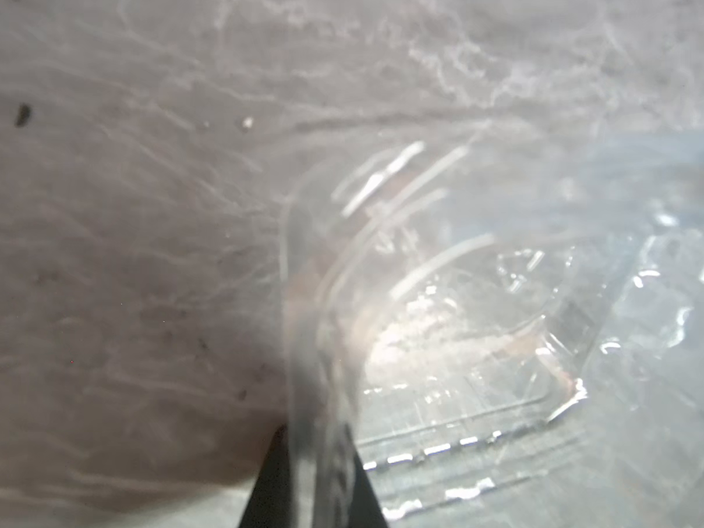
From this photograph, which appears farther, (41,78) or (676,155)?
(676,155)

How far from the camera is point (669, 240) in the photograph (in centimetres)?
12.1

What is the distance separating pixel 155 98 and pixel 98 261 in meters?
0.03

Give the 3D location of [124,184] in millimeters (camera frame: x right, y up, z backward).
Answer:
(-45, 15, -72)

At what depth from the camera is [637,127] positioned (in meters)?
0.11

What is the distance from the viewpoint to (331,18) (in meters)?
0.08

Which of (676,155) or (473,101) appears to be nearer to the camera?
(473,101)

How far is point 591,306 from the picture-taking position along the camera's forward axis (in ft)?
0.39

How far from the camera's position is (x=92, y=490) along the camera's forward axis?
0.288ft

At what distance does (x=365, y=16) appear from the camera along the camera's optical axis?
7.8 centimetres

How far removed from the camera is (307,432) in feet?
0.33

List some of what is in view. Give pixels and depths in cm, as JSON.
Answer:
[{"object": "open container", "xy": [463, 335], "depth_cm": 10.8}]

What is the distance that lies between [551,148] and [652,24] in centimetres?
3.9

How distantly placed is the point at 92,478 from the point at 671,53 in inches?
6.76

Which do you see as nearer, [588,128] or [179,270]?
[179,270]

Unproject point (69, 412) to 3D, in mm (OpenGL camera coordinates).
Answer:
(-61, -29, -81)

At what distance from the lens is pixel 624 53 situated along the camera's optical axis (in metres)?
0.10
